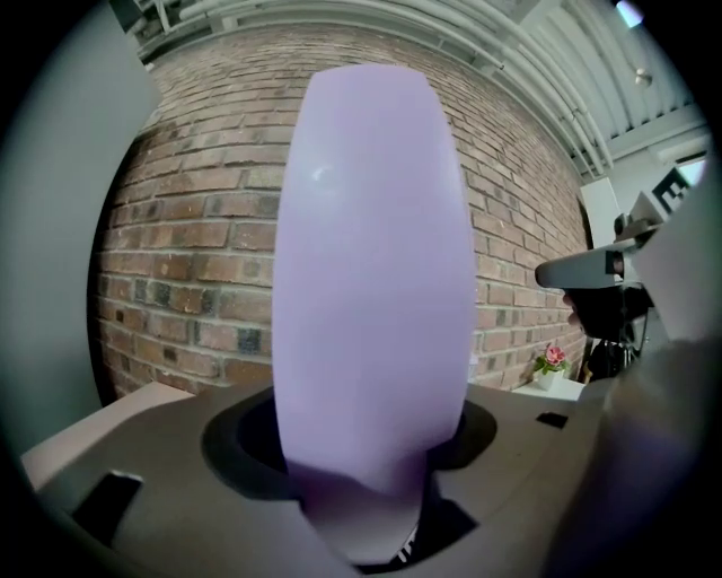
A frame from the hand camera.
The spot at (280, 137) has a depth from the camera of 26.6 centimeters.
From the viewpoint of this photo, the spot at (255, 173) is 25.6 centimeters away.
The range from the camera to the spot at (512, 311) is 37.6 centimeters.
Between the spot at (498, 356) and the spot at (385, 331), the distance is 49.8 centimeters.
